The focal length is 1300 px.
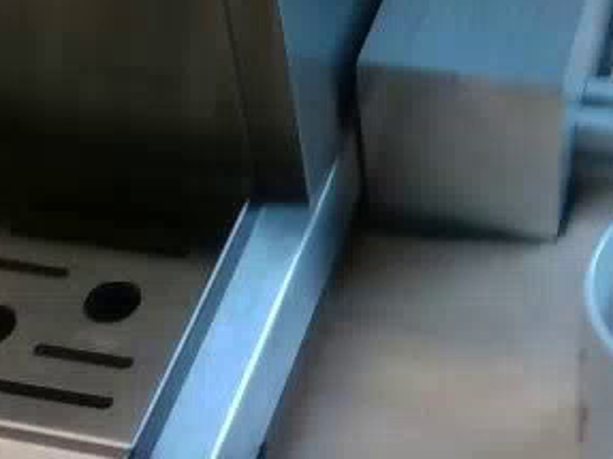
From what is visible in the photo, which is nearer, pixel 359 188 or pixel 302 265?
pixel 302 265

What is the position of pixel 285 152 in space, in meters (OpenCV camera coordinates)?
(-0.007, -0.027, 0.454)

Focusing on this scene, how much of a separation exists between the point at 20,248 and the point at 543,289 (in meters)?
0.192

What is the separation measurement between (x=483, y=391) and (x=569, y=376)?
0.031m

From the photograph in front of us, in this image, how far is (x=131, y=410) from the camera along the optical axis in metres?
0.407

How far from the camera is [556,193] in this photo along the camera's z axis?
1.600ft

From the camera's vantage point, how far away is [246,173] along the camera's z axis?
1.531 feet

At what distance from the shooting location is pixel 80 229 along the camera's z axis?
18.27 inches

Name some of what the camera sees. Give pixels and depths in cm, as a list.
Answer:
- grey metal block (505, 3): 48.6 cm

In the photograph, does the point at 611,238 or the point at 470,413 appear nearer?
the point at 611,238

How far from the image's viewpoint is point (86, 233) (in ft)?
1.516

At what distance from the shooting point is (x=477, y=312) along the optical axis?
1.605ft

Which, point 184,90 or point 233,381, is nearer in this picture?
point 233,381

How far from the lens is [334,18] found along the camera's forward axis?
1.537 ft

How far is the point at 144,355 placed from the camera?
42.1 cm

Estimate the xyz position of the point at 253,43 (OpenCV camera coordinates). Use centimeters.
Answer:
(-1.7, -6.0, 42.6)

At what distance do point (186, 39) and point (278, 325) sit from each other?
9.9 centimetres

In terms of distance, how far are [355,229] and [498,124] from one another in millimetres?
83
